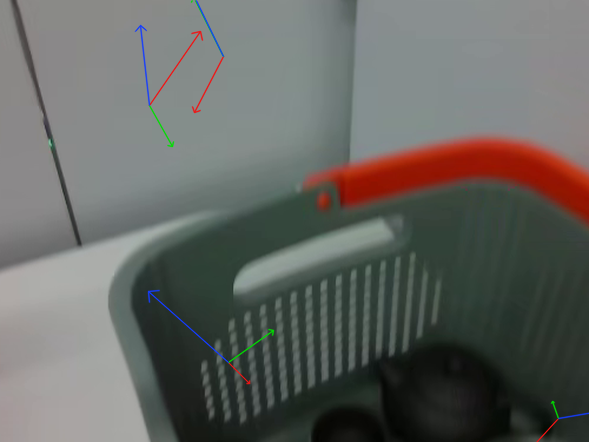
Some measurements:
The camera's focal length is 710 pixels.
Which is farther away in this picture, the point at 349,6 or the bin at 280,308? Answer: the point at 349,6
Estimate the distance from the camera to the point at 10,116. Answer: 561 mm
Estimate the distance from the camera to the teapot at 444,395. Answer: 440 mm
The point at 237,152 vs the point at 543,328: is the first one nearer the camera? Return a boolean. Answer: false
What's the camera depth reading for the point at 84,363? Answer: 523 mm
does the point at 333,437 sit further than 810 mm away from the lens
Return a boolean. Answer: false
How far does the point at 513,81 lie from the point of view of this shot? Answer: 471 mm
